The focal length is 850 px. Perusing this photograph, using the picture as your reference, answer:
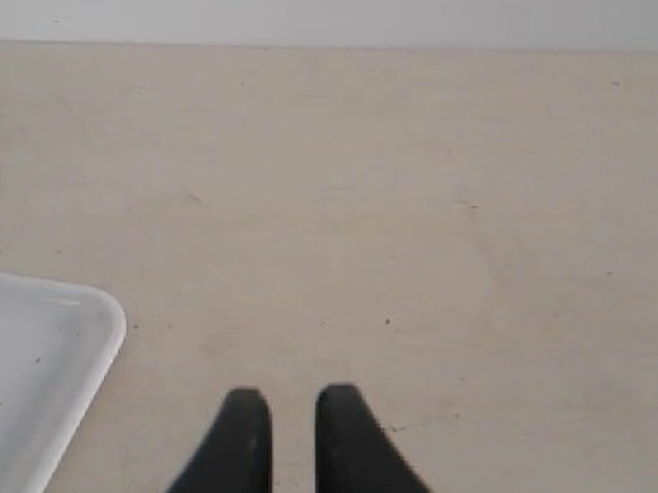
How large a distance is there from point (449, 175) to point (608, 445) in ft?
0.703

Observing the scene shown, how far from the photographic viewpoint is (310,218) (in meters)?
0.476

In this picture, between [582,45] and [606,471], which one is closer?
[606,471]

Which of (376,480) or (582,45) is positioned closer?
(376,480)

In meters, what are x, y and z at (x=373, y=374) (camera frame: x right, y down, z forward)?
(0.019, 0.056, 0.375)

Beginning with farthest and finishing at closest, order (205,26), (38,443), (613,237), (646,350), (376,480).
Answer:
(205,26), (613,237), (646,350), (38,443), (376,480)

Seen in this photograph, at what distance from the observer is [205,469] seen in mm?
93

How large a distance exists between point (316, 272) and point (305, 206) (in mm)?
63

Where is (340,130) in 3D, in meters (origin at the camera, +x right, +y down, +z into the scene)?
(0.007, -0.077, 0.566)

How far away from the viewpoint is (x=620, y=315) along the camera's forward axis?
0.415m

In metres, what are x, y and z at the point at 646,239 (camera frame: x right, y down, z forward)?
(0.171, -0.004, 0.470)

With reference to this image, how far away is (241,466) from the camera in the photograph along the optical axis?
3.67 inches

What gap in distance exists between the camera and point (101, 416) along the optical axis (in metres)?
0.349

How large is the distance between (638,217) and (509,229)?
76 millimetres

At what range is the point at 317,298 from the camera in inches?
16.40

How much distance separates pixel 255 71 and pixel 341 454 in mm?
571

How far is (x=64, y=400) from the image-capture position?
350mm

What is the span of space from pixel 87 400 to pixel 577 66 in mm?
471

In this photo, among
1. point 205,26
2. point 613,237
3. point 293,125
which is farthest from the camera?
point 205,26

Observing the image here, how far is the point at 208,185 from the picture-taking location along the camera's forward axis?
503mm

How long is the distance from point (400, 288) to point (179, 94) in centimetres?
26.5

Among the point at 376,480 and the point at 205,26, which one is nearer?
the point at 376,480

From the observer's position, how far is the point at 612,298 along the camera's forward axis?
42.6 centimetres
